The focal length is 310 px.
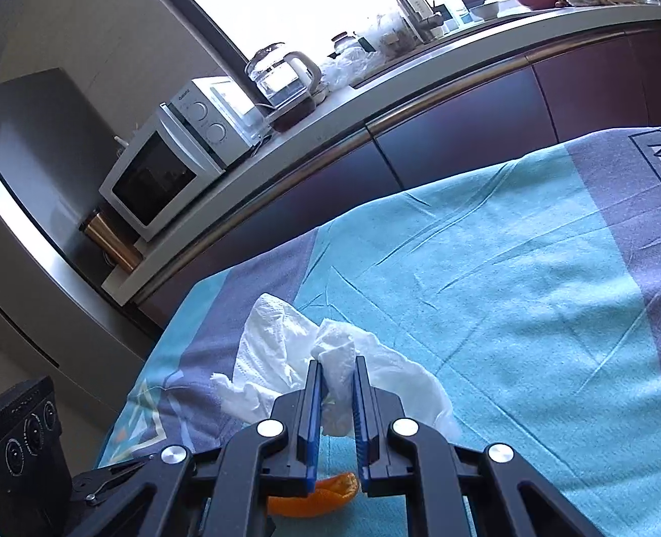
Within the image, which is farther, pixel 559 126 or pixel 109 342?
pixel 109 342

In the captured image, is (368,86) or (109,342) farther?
(109,342)

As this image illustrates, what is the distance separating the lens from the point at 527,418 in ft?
0.333

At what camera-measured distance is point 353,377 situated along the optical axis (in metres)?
0.111

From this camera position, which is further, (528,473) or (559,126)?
(559,126)

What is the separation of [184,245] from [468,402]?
2.081 feet

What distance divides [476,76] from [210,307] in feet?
1.821

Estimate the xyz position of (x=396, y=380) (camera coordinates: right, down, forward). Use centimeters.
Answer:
(2.7, 4.6, 12.0)

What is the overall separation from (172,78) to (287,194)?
81.7 cm

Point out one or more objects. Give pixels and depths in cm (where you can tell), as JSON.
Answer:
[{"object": "microwave", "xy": [170, 165], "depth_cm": 70.2}, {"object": "tablecloth", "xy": [560, 322], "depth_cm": 12.0}, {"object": "peel", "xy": [317, 500]}, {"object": "fridge", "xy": [17, 185]}]

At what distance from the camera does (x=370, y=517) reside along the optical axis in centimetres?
10.8

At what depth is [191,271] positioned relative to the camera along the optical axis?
2.160 ft

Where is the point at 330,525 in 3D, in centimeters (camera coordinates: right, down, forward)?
(0.0, 12.4, 11.3)

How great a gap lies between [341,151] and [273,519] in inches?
20.15

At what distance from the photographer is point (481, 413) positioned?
117 mm

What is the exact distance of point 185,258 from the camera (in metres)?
0.639

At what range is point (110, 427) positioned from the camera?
1080 millimetres

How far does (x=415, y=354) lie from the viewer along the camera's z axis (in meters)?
0.164
